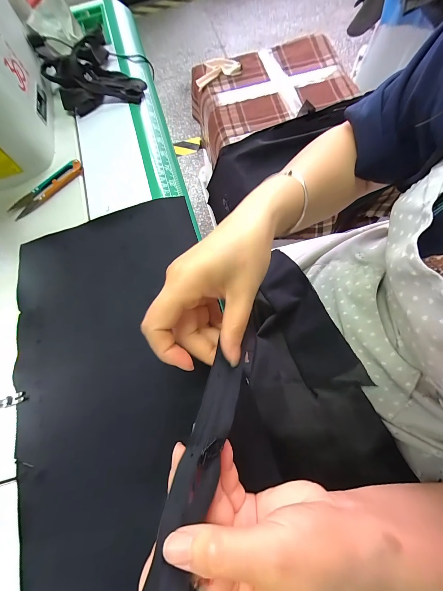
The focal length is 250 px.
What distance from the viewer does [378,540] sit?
0.464ft

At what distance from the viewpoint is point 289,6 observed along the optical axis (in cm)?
139.2

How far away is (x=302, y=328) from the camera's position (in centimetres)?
36.1

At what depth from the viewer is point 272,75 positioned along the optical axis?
0.748m

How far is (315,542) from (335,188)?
0.924ft

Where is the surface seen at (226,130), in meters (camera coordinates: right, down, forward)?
(0.013, -0.457, 0.691)

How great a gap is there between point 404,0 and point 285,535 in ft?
4.575

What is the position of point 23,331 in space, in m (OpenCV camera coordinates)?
(-0.203, 0.036, 0.257)

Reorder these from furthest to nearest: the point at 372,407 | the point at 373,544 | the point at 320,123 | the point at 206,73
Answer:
1. the point at 206,73
2. the point at 320,123
3. the point at 372,407
4. the point at 373,544

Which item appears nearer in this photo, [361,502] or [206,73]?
[361,502]

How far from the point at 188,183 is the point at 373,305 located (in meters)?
1.092

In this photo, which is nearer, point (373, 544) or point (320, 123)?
point (373, 544)

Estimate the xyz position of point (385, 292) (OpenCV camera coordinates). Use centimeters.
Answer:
(19.6, -0.3, 29.8)

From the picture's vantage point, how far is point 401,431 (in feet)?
0.936

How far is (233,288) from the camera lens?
0.587 feet

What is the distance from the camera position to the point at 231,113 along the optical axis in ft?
2.298

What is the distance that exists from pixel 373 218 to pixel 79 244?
2.191ft

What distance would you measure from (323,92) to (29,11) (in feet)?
2.286

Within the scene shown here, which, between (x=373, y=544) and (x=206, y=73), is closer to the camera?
(x=373, y=544)

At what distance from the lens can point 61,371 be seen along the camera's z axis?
240 mm

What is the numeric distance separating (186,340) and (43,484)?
6.90 inches

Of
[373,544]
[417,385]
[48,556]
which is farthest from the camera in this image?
[417,385]

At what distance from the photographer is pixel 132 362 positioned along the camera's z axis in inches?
9.23
